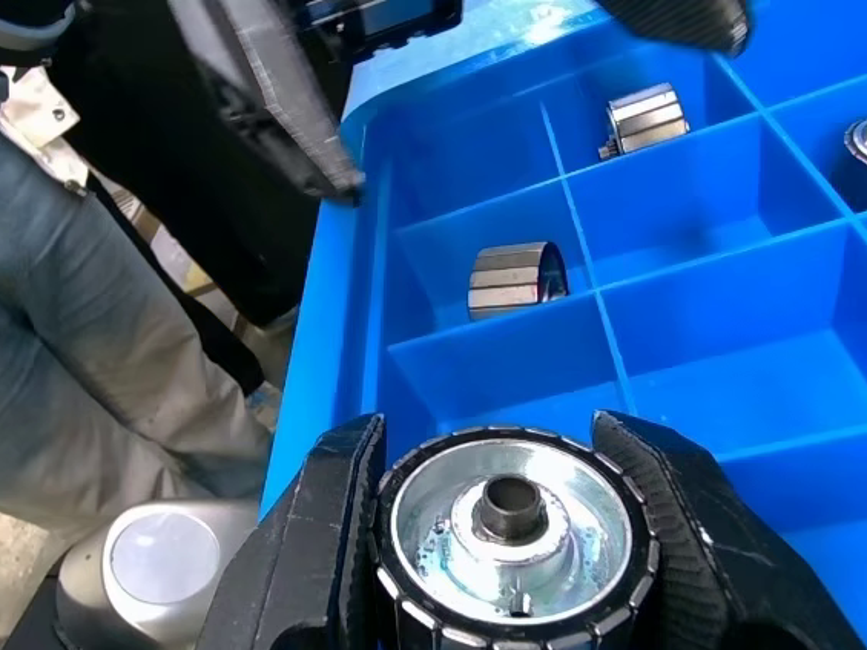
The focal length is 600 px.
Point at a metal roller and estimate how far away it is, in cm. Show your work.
Location: (516, 560)
Endpoints: (376, 581), (651, 581)
Size in pixels = 651 - 376 = 275 px
True size ≈ 3.1 cm
Depth = focal length * true size / size in pixels = 600 * 3.1 / 275 = 6.8 cm
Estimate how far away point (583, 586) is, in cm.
7.0
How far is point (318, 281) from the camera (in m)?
0.15
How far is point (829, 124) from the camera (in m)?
0.16
